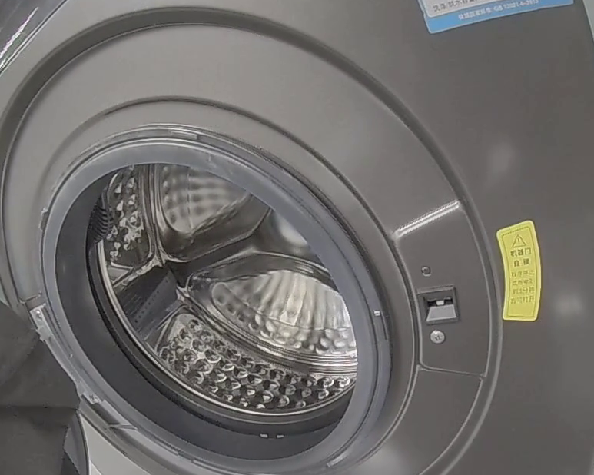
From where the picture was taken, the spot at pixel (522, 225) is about 194 mm away.
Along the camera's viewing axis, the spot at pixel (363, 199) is 227 mm out.
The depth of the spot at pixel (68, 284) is 352 mm.
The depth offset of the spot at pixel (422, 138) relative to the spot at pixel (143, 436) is -191 mm.
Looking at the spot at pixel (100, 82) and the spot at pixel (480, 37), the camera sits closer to the spot at pixel (480, 37).
